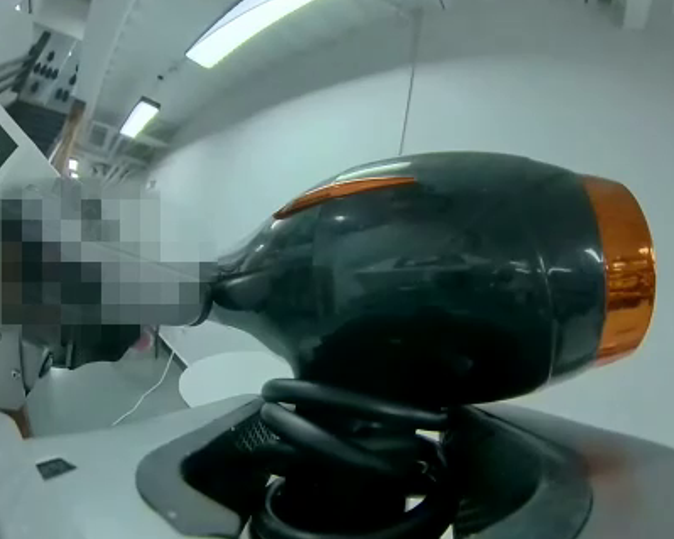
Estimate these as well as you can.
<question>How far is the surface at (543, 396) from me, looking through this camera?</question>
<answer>0.60 m</answer>
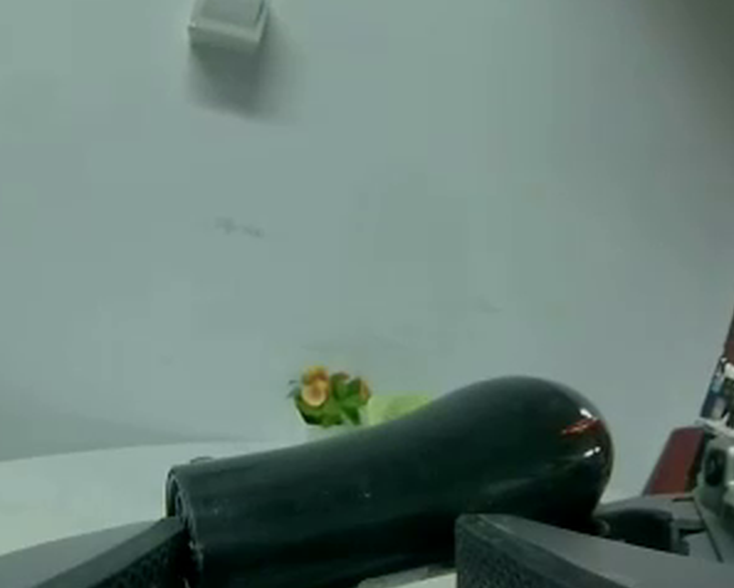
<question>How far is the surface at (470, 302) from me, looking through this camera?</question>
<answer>0.64 m</answer>
